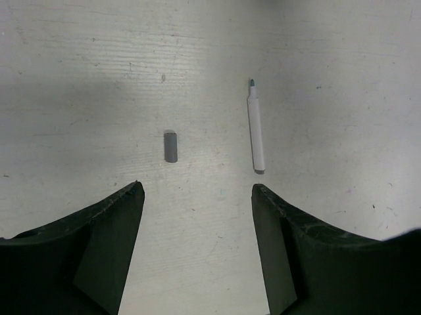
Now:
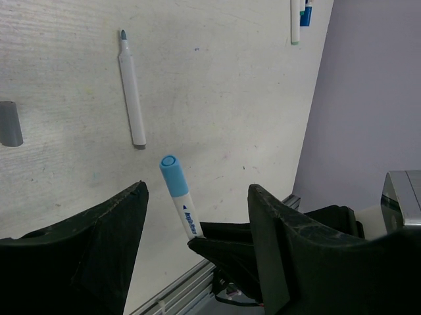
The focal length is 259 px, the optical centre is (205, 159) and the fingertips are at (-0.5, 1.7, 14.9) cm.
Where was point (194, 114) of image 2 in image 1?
[314, 146]
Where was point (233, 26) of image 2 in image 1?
[361, 62]
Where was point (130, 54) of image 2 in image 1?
[256, 97]
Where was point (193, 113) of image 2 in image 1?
[313, 145]
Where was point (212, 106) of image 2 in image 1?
[335, 139]
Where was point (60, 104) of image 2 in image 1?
[202, 135]
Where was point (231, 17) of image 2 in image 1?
[359, 54]
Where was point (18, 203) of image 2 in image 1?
[169, 203]
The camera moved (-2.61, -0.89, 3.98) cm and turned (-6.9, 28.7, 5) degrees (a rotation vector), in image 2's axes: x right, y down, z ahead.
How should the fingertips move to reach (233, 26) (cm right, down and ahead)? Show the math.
Match in image 1: (361, 62)
Lens distortion: small, but there's too little parallax to triangulate reliably
Estimated depth ≈ 33.0 cm
Right of the camera ≈ 3.6 cm
Down from the camera ≈ -17.2 cm
From the fingertips = (right, down, depth) - fingertips = (3.6, -17.2, 33.0) - (-0.5, 1.7, 14.9) = (4.1, -18.9, 18.1) cm
Is that point where the fingertips would close? no
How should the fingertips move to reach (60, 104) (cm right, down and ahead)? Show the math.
Match in image 1: (202, 135)
Lens distortion: small
Without the rotation = (202, 135) rotated by (6.9, -28.7, -5) degrees = (53, 103)
Shift in x = 53 - 60 = -7 px, too small to triangulate
Estimated depth ≈ 20.5 cm
Right of the camera = (x - centre x) × depth / focal length = (60 - 205) × 20.5 / 259 = -11.5 cm
Down from the camera = (y - centre y) × depth / focal length = (104 - 159) × 20.5 / 259 = -4.4 cm
From the fingertips = (right, down, depth) - fingertips = (-11.5, -4.4, 20.5) - (-0.5, 1.7, 14.9) = (-11.0, -6.1, 5.6) cm
Is that point where the fingertips would close? no
